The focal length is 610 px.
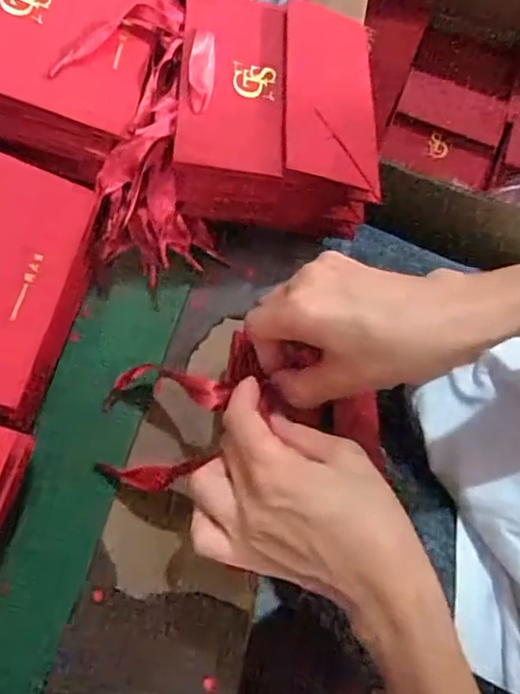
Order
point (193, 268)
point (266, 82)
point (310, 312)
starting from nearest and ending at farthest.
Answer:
point (310, 312)
point (266, 82)
point (193, 268)

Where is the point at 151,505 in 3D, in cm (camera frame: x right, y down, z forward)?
(-7.0, 9.4, 41.1)

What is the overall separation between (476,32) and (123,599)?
2.400 ft

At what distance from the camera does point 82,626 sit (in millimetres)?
413

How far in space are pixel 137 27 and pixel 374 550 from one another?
342 millimetres

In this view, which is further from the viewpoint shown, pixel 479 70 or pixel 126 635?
pixel 479 70

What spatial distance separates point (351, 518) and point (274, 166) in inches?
8.11

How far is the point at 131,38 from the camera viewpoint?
0.373m

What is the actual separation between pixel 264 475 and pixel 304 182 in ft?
0.605

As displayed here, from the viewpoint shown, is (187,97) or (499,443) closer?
(187,97)

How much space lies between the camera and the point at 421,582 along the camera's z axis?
1.053ft

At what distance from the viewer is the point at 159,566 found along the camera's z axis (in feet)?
1.407

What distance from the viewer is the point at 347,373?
13.47 inches

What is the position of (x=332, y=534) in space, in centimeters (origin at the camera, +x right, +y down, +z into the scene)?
(3.3, 8.3, 31.8)

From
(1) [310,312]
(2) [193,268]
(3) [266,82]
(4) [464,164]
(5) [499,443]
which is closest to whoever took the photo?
(1) [310,312]

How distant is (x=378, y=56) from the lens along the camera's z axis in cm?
74.5

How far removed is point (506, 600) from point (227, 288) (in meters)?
0.278

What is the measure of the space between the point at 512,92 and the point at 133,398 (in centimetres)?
66.1

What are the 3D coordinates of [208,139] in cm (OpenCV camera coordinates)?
(-3.4, -13.5, 37.1)

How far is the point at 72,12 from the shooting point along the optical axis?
356 mm

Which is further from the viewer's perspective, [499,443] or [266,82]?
[499,443]

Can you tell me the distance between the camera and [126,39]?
37.1cm

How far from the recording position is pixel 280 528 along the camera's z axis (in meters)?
0.321
